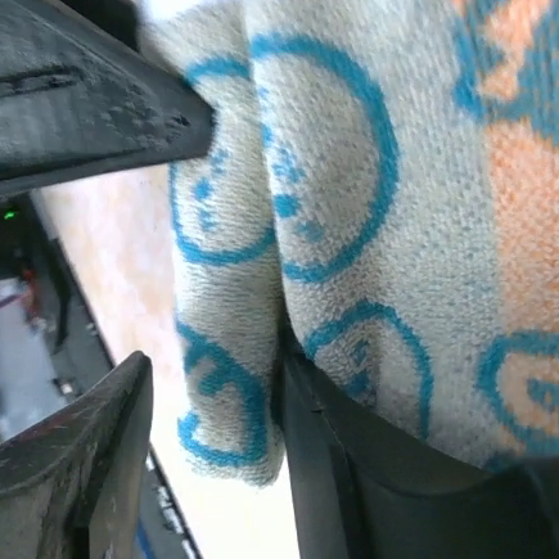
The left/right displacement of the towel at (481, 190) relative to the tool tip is two inches right.
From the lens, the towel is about four inches away.
